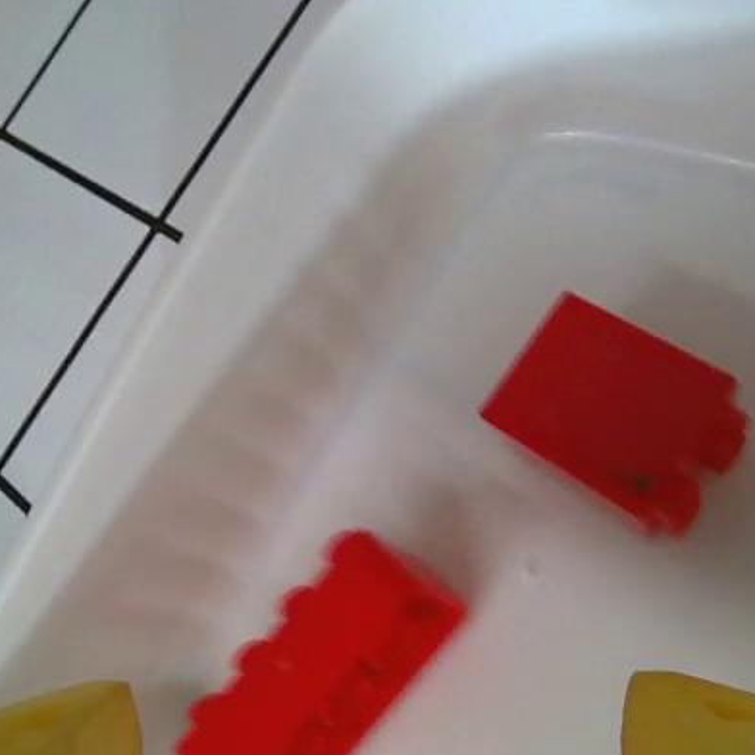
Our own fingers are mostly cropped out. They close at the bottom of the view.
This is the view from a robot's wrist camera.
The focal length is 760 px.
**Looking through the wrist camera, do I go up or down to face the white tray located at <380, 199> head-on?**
Up.

